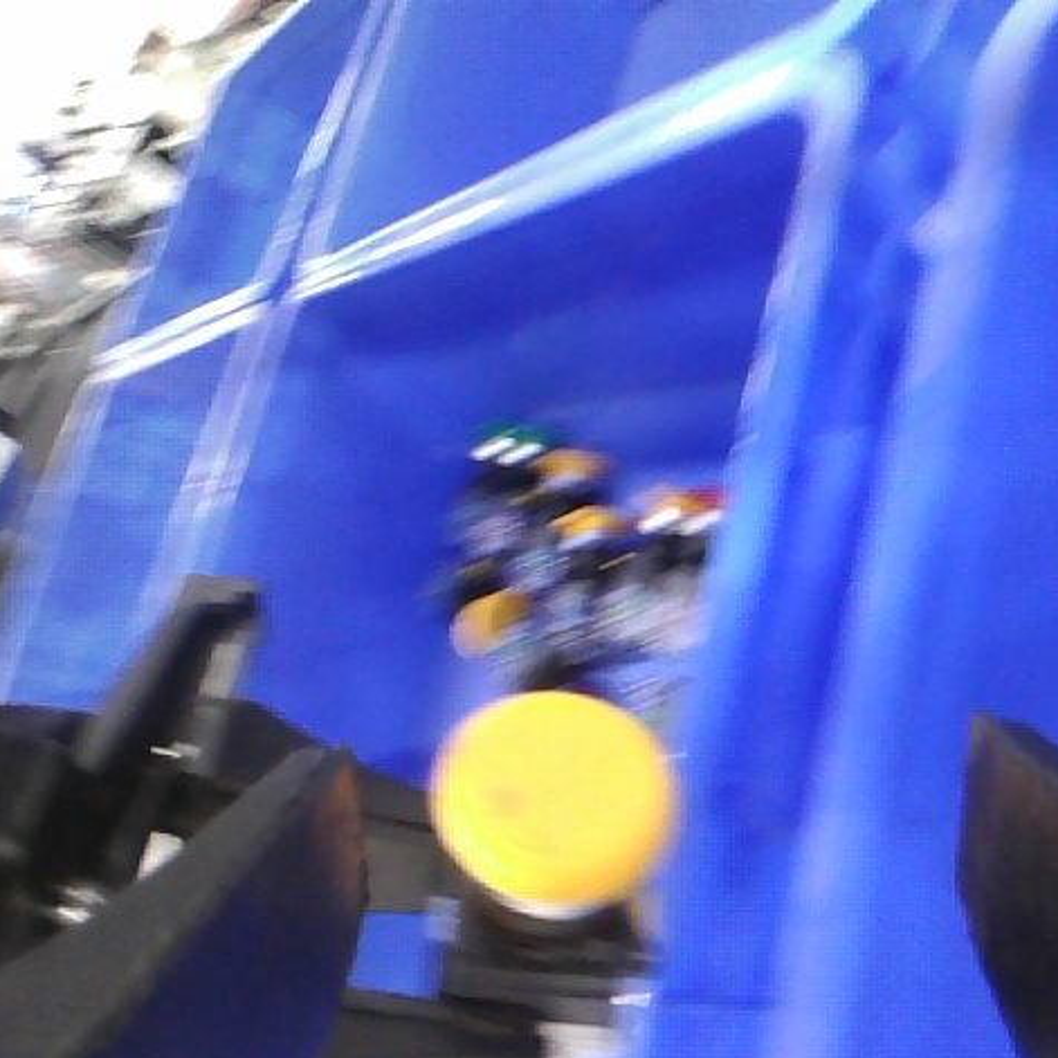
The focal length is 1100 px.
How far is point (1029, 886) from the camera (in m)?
0.099
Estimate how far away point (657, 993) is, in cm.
25.0
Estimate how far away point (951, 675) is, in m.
0.229
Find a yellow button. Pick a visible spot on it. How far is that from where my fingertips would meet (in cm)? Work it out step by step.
Where the fingertips would meet: pixel (666, 817), depth ≈ 11.7 cm
Yellow button: pixel (551, 785), depth ≈ 18.1 cm
Forward = object depth − fingertip depth = 18.1 − 11.7 = 6.4 cm
Right of the fingertips ≈ -1.7 cm
Down from the fingertips ≈ 1.2 cm
Straight-line distance = √(forward² + right² + down²) = √(6.4² + (-1.7)² + 1.2²) = 6.7 cm
